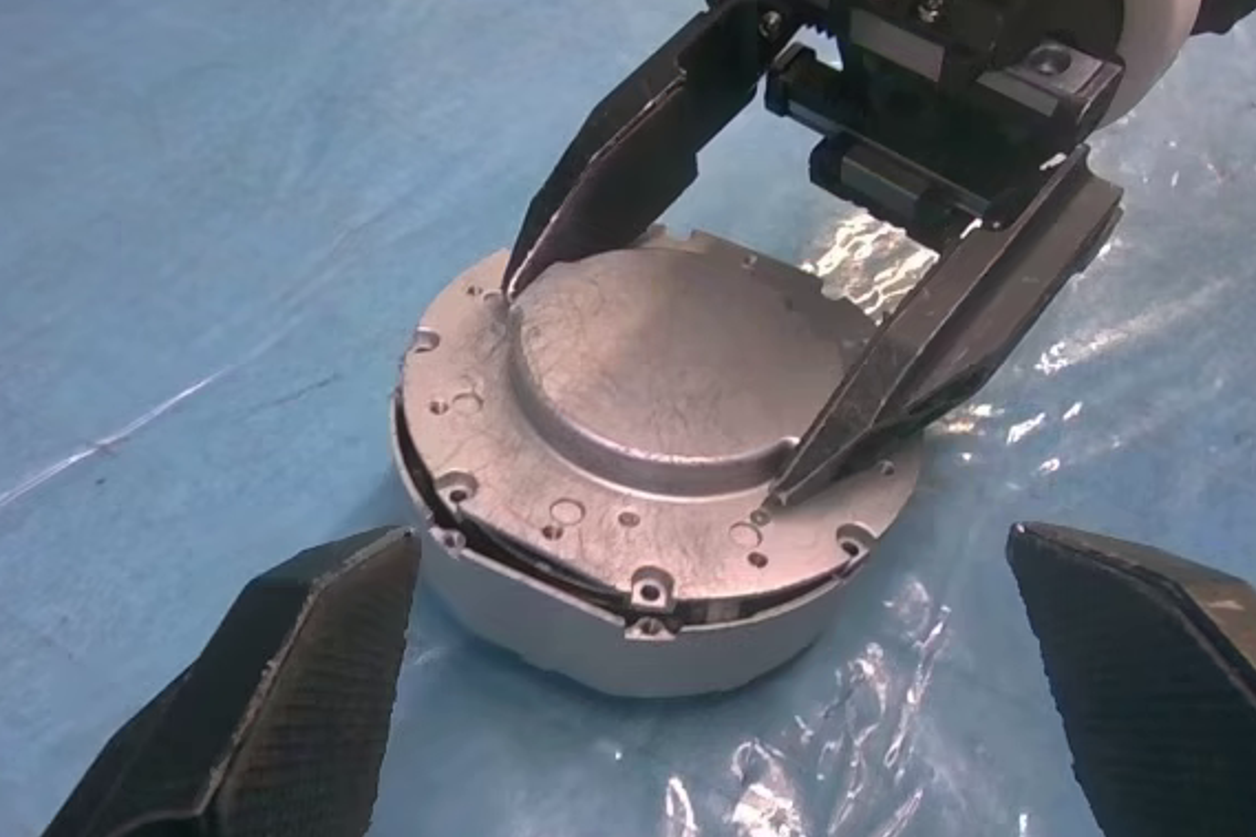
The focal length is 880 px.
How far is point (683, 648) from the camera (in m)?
0.14
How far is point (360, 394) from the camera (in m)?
0.20
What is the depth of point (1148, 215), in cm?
26.5
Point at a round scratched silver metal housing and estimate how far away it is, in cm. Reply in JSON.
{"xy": [599, 427], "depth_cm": 13.9}
